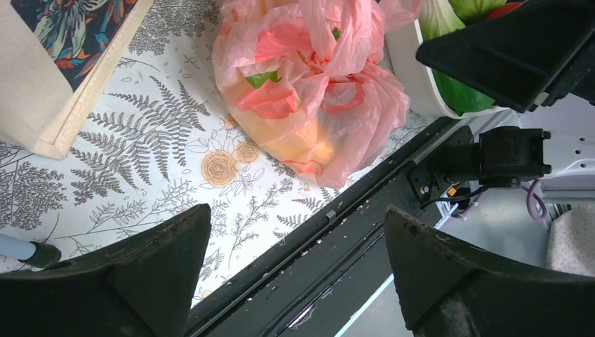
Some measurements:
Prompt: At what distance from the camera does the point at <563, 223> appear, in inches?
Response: 29.0

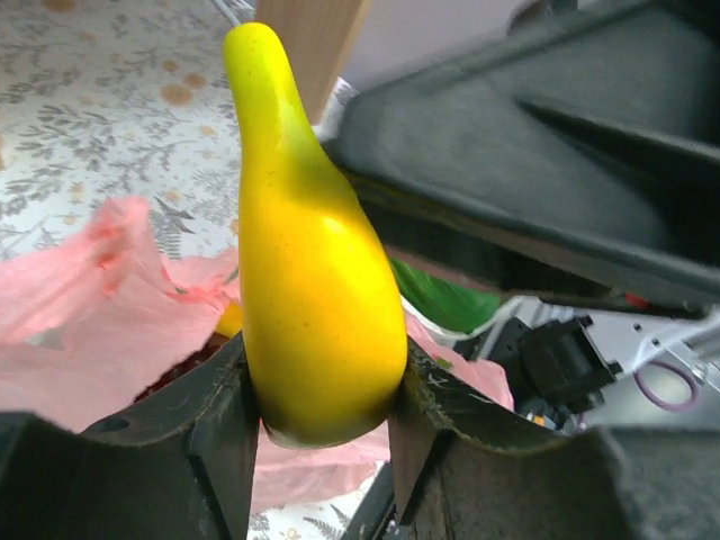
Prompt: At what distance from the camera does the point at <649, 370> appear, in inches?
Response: 27.5

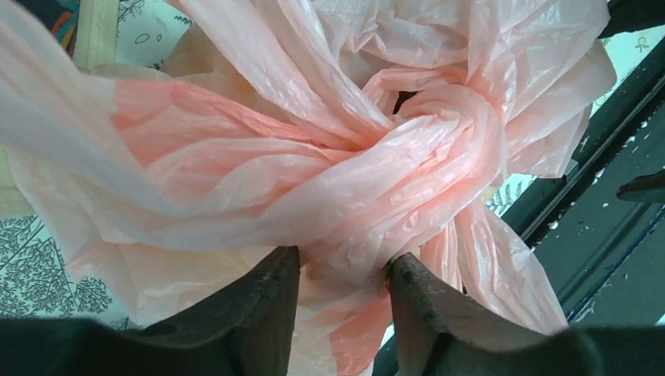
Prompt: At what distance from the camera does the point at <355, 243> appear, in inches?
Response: 5.0

